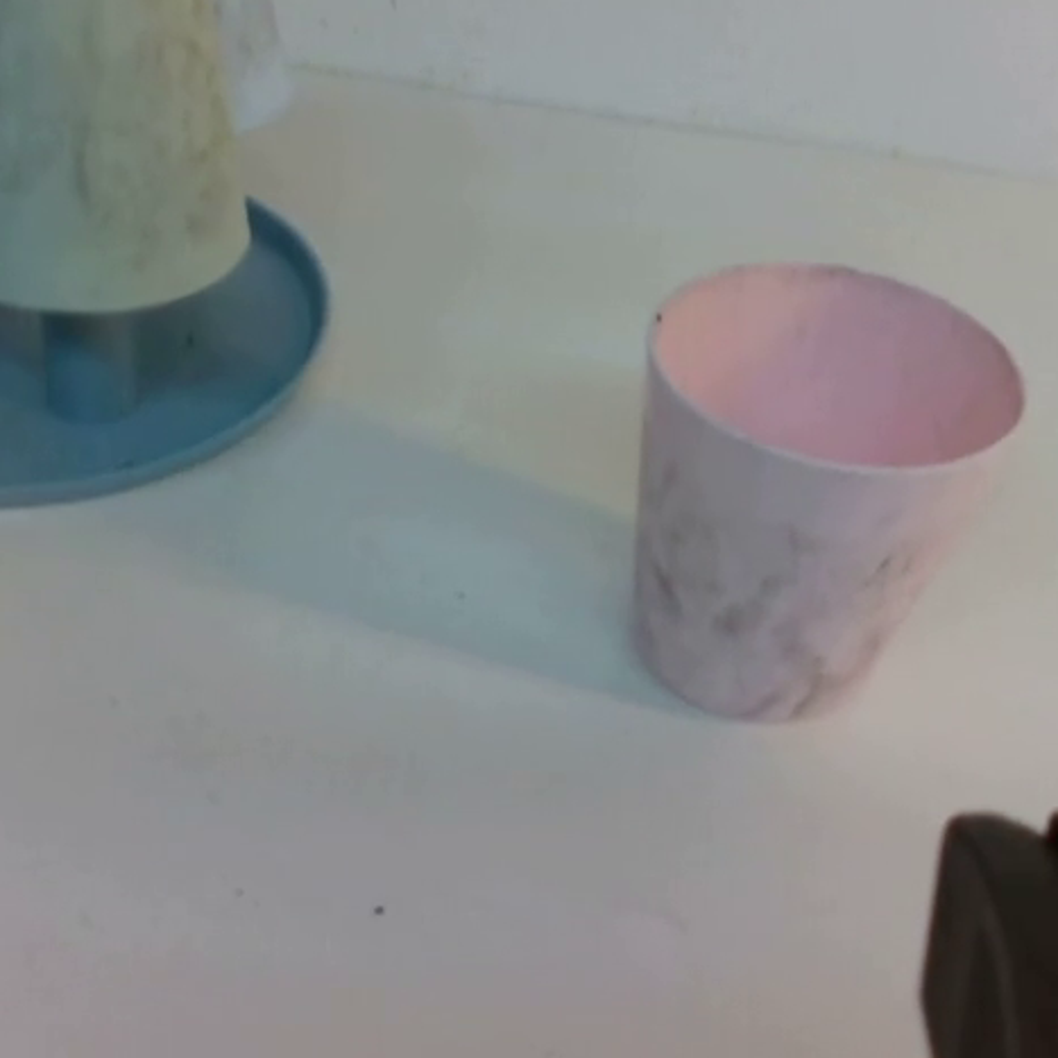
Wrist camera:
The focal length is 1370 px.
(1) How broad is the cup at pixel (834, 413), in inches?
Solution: About 2.6 inches.
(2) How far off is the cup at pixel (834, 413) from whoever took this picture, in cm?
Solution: I'd estimate 32.8 centimeters.
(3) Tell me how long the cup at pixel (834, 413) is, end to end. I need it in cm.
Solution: 10.1 centimeters, roughly.
